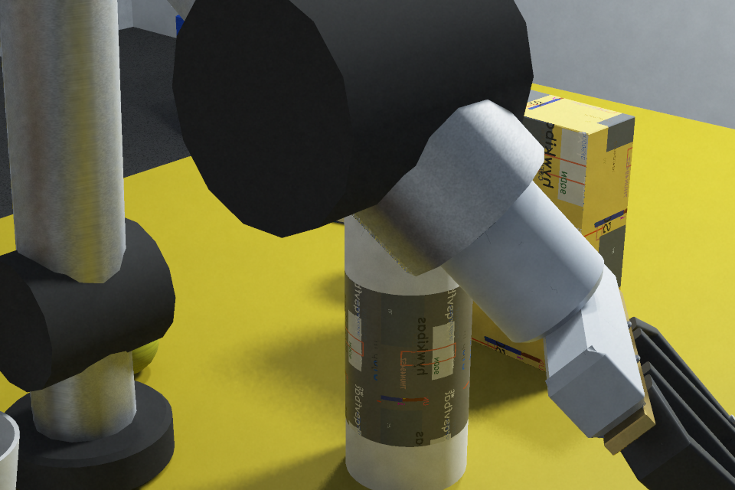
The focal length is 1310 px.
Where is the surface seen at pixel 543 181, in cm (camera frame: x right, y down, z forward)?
(13.8, -5.0, 101.8)

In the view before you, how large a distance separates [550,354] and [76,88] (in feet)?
1.384

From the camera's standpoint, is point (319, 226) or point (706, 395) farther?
point (706, 395)

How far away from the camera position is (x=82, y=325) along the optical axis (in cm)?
85.8

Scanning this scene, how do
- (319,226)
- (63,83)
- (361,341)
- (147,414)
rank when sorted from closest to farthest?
(319,226) < (63,83) < (361,341) < (147,414)

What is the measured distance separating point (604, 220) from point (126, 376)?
388 mm

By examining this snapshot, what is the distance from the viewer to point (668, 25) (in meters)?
3.372

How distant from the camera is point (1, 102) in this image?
4030mm

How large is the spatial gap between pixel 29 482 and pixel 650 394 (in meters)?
0.539

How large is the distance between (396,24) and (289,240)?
2.870 ft

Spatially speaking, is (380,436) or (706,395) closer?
(706,395)

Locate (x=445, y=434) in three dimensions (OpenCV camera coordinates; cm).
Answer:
(5.4, 13.1, 90.1)

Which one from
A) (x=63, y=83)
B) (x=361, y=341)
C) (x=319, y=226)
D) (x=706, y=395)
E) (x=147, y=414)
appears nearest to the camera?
(x=319, y=226)

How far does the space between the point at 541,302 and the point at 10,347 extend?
19.33 inches

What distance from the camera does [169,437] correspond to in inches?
37.02

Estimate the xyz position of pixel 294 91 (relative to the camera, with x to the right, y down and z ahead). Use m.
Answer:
(-0.025, -0.053, 0.454)

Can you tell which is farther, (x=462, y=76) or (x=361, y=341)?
(x=361, y=341)

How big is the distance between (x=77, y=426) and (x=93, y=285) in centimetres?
10.8

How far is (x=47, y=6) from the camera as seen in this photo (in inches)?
30.69

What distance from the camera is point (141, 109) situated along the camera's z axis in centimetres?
396.0

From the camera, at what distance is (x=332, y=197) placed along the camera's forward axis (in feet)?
1.497

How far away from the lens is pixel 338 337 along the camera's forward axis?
113.2 centimetres

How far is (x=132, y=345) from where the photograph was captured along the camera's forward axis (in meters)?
0.911
